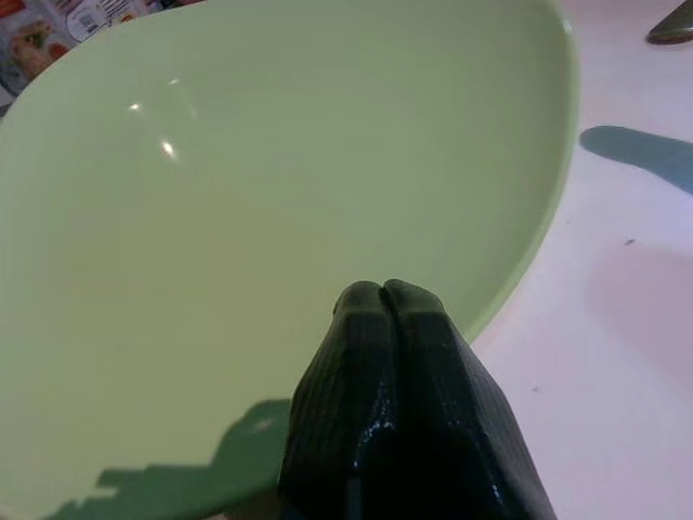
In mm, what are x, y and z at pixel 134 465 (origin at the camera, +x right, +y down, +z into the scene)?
(-49, 48, 100)

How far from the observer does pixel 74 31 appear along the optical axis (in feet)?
0.96

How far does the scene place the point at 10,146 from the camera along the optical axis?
0.559 ft

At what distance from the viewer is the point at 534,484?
0.196 feet

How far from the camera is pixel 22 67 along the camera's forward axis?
0.32 meters

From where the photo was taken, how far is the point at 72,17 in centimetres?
29.1

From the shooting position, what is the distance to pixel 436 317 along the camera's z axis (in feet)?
0.24

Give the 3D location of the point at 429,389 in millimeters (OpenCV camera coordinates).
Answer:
(12, 18, 60)

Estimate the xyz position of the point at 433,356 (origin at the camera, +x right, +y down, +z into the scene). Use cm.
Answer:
(1.3, 1.4, 6.5)

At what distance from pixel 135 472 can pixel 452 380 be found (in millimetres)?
80

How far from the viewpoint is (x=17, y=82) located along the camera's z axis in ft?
1.17

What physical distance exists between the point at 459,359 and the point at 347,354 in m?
0.02

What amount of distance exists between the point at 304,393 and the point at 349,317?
0.01 m

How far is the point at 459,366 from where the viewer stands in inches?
2.51

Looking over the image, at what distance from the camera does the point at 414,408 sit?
2.39 inches
